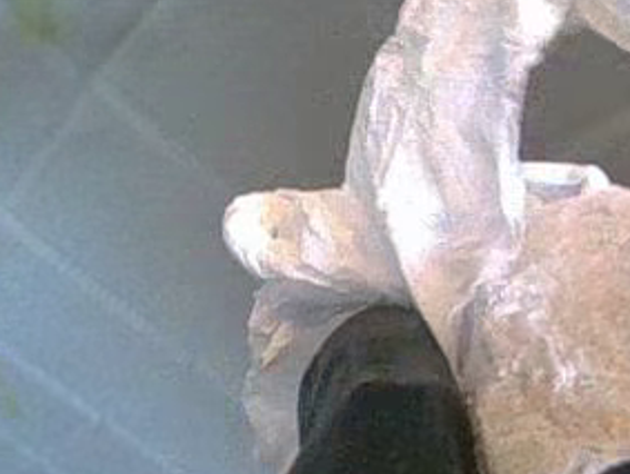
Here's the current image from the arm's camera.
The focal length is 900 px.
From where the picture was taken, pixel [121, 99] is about 28.9 cm away.
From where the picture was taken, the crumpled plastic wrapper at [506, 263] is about 8.5 cm away.
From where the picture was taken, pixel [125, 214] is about 33.3 cm away.
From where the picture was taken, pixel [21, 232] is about 37.3 cm away.
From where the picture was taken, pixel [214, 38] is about 25.5 cm away.
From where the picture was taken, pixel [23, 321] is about 42.9 cm away.
